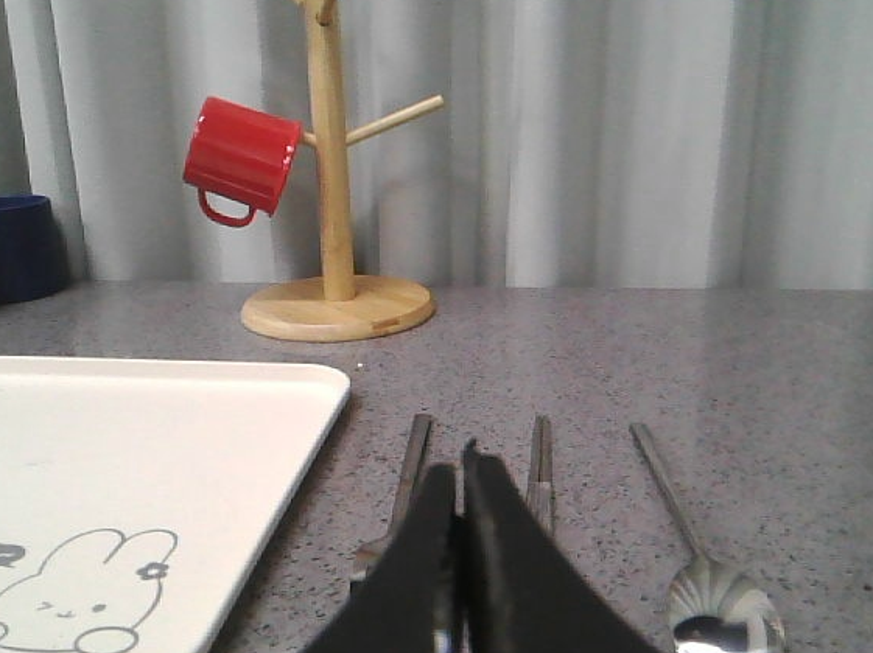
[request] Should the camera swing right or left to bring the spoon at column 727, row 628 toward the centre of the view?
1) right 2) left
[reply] 1)
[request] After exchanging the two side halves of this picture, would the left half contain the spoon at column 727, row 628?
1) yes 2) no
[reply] 1)
